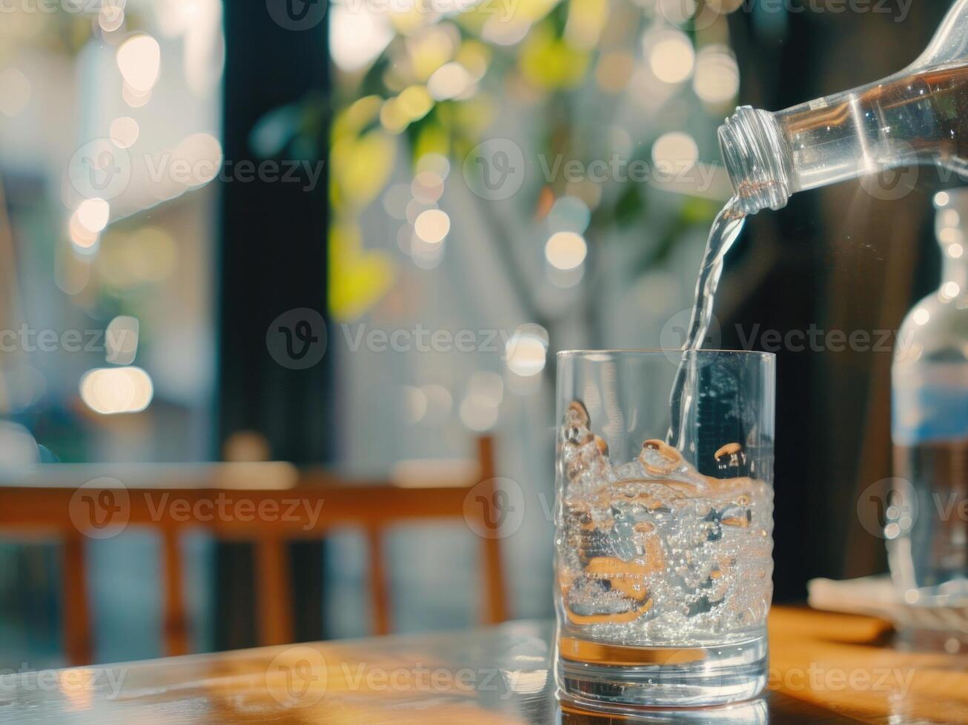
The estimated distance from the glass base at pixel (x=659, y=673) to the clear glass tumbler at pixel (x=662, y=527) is 5.2 cm.
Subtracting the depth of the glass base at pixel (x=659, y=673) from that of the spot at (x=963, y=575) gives 24.1 cm.
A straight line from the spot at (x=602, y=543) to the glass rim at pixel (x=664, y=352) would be 7.3 cm long.
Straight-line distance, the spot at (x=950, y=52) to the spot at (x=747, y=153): 10.0 cm.
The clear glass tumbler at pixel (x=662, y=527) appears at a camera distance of 61.5 cm.
